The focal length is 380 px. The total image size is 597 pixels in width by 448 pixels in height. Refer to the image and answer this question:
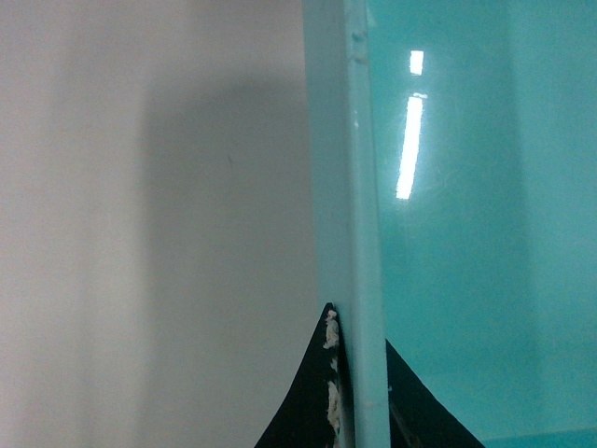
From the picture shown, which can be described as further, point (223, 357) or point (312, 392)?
point (223, 357)

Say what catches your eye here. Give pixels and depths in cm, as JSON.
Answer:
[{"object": "wall", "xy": [359, 232], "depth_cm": 6.3}]

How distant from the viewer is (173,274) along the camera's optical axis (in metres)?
0.218

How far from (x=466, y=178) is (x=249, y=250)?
124mm

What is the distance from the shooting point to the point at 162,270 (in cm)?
21.8

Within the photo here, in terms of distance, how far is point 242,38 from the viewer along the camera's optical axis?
24.8 cm

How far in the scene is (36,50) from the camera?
230 millimetres

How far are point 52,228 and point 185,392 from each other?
120 millimetres

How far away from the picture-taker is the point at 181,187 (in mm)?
227

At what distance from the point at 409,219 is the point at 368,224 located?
0.113m

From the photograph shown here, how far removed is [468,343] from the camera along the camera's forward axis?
0.167m

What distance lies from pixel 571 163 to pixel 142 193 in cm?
23.1

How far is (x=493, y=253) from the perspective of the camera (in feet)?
0.571

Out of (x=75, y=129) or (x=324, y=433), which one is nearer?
(x=324, y=433)

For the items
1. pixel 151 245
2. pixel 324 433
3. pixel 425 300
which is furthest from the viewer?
pixel 151 245

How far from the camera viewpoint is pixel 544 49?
0.606 feet

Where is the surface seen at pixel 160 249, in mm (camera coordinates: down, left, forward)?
(11, 84, 219)

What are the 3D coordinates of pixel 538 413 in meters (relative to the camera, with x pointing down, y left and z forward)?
(0.086, -0.109, 0.174)
